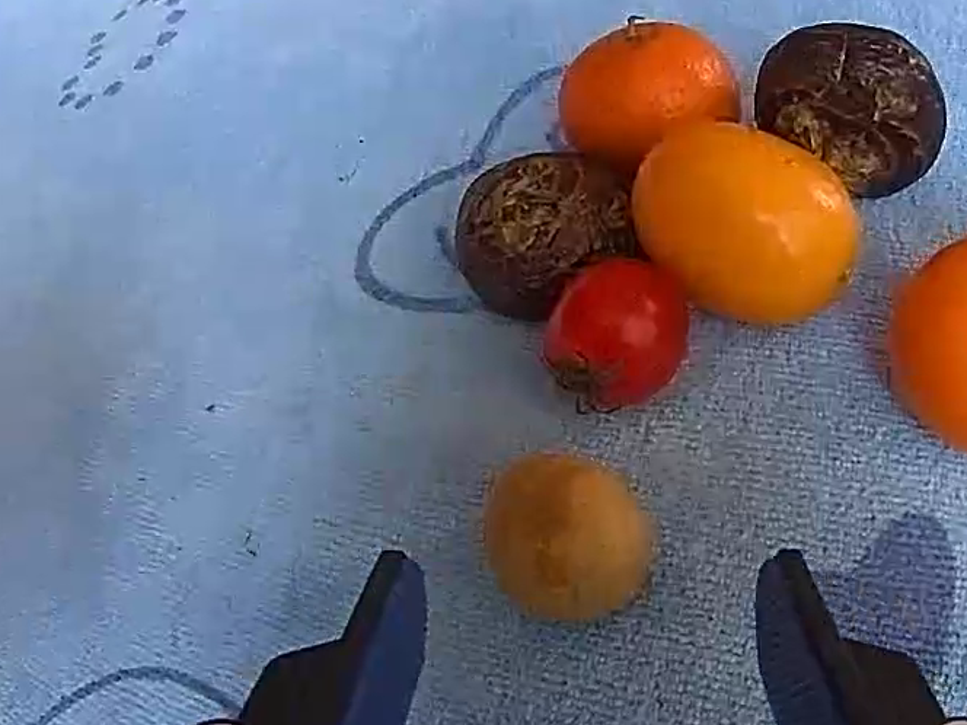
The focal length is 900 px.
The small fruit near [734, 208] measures 1.7in across.
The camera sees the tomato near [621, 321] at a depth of 6.2in.
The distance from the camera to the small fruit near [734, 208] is 6.1in.
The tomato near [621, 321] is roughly 1.1in across.
